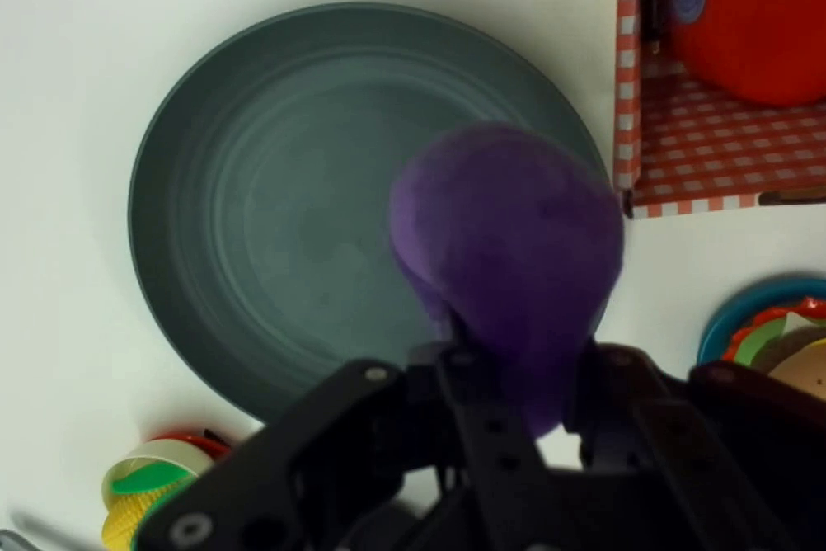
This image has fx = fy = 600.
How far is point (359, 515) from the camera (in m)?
0.115
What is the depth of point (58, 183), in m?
0.353
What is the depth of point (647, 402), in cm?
10.4
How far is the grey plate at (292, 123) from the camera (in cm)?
32.5
